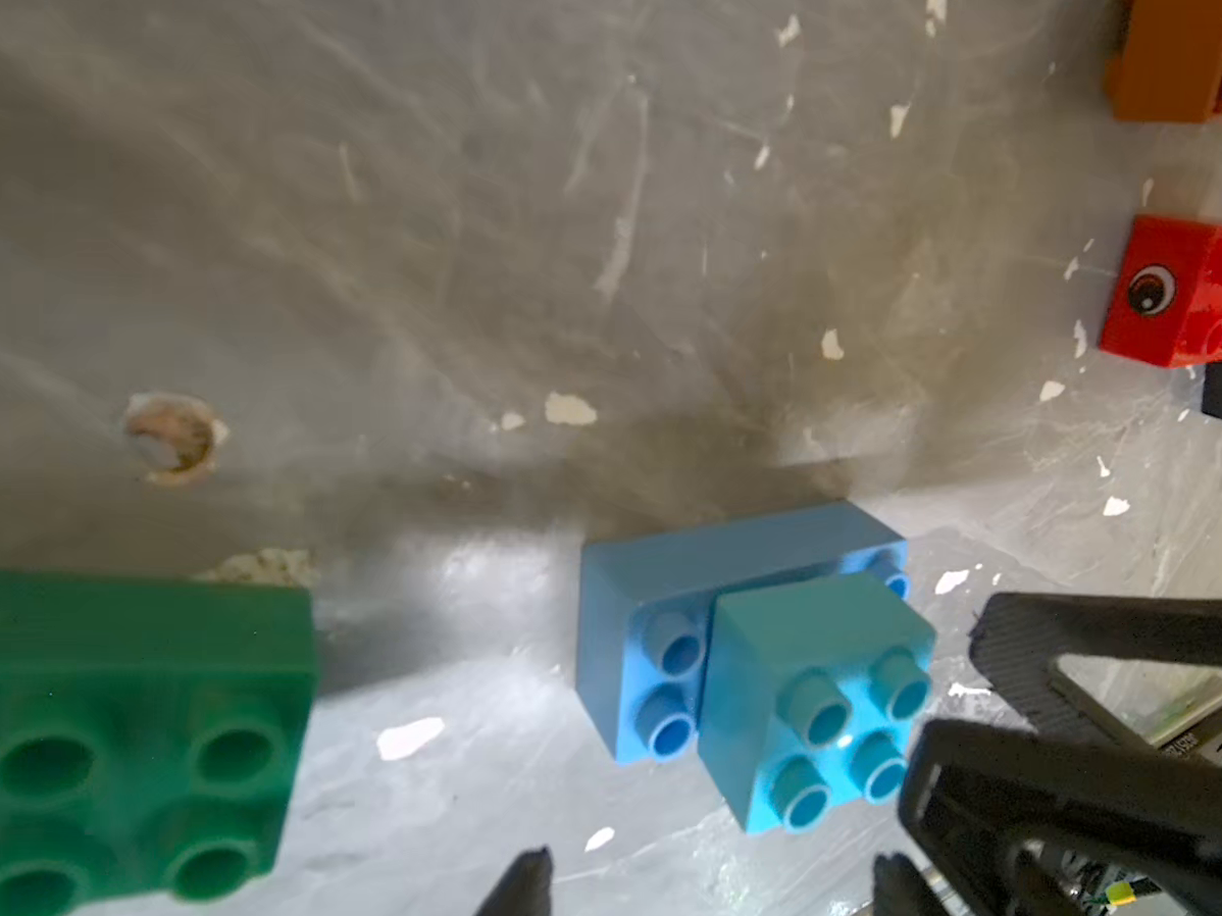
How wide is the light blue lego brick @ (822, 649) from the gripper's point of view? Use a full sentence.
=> The real width of the light blue lego brick @ (822, 649) is roughly 3.5 centimeters.
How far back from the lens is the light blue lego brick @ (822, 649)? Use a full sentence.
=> Relative to the camera, the light blue lego brick @ (822, 649) sits at a depth of 10.7 centimeters.
